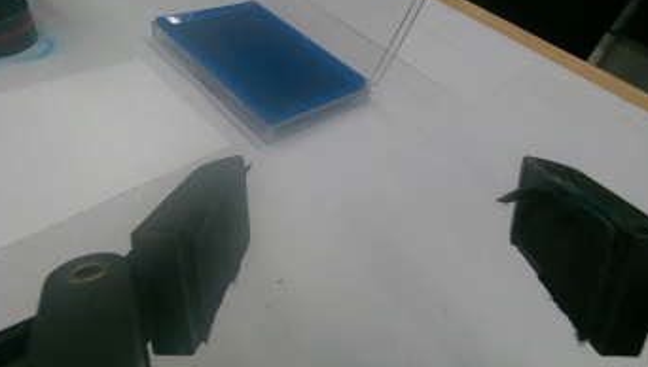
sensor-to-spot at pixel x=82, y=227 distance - 18 cm
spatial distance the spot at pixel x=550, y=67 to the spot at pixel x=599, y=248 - 38 cm
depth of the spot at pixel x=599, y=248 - 7 cm
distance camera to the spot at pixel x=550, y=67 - 39 cm
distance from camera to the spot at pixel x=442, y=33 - 39 cm
